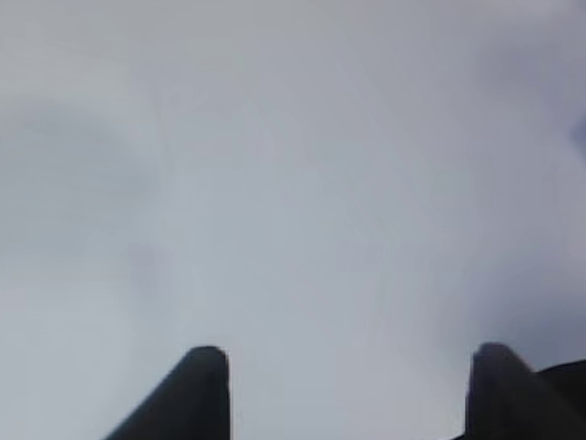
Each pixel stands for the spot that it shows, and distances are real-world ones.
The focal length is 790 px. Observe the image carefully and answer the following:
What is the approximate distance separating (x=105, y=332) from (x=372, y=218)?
0.432 ft

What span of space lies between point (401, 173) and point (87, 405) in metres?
0.176

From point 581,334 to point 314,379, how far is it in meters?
0.129

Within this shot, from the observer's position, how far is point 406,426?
369 millimetres

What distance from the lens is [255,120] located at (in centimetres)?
36.9

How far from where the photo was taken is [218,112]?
36.9 centimetres

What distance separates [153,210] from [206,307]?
5.0 cm

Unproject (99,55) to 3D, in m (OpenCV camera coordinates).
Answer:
(-0.089, -0.075, 0.367)

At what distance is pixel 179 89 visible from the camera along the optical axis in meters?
0.368

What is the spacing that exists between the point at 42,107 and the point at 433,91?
0.593 ft

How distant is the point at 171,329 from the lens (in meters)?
0.365

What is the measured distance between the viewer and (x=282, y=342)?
36.7 centimetres

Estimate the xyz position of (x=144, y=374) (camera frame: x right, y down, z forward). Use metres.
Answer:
(-0.066, 0.069, 0.363)

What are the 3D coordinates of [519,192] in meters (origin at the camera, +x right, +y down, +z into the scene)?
(0.108, -0.013, 0.375)

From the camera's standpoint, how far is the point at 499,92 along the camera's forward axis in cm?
37.6

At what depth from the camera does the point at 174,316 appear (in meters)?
0.365

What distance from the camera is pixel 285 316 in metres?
0.367

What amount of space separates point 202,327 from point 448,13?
18.9cm
